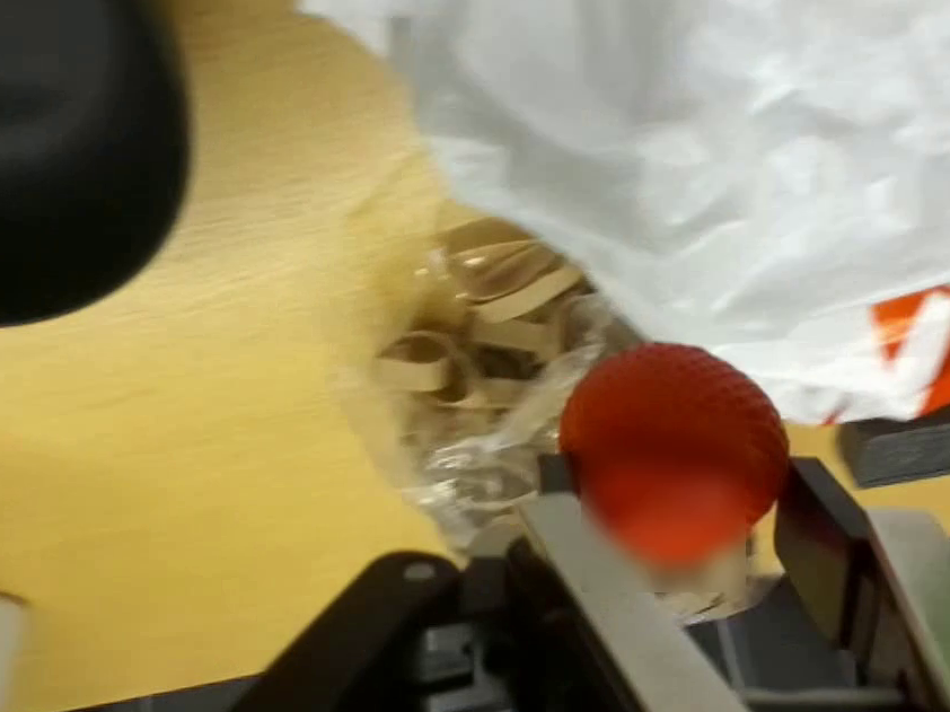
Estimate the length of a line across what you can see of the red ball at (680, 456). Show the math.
True size ≈ 4.2 cm
Edge pixels: (630, 352), (724, 546)
Size in pixels = √((724 - 630)² + (546 - 352)²) = 216 px
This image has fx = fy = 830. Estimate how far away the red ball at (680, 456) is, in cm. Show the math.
Distance = focal length · true size / size in pixels = 830 · 4.2 / 216 = 16.1 cm
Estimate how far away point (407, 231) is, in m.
0.35
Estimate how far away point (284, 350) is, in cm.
39.3
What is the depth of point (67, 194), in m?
0.29
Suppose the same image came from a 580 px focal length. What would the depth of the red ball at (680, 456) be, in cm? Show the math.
Distance = focal length · true size / size in pixels = 580 · 4.2 / 216 = 11.3 cm
